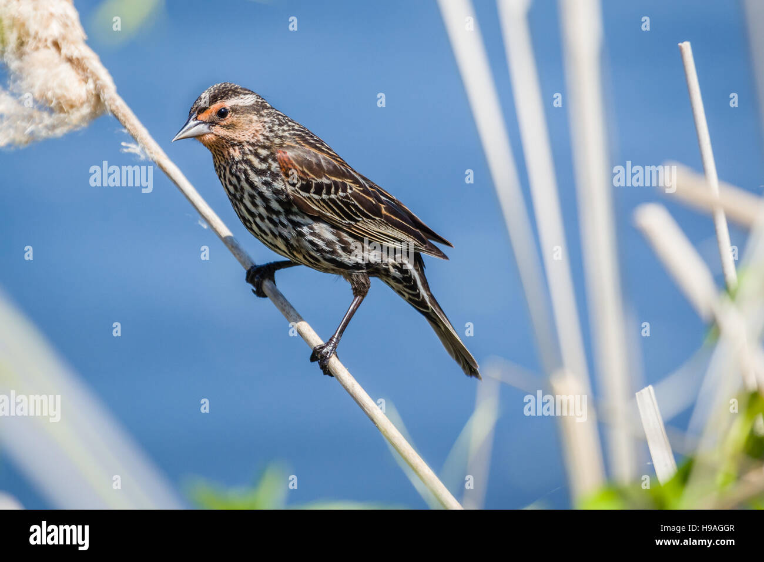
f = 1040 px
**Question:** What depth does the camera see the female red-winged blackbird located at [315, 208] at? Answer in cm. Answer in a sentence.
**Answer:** The depth is 50.2 cm.

